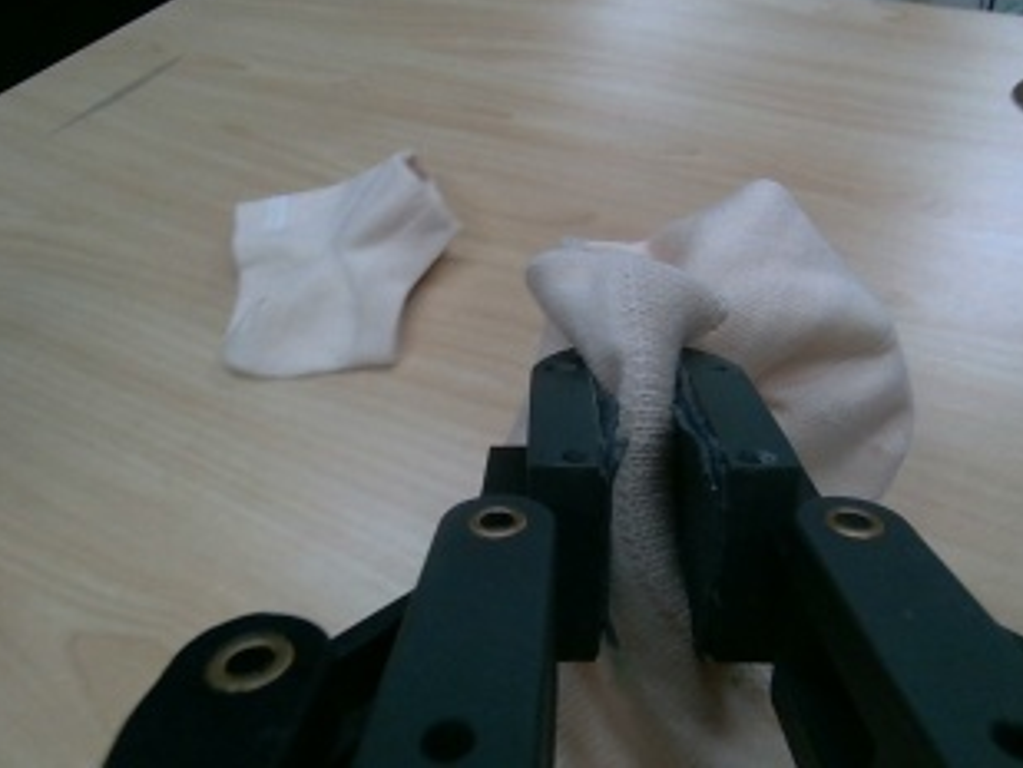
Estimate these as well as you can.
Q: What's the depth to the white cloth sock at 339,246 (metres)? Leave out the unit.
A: 0.278
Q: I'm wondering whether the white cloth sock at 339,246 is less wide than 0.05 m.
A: nope
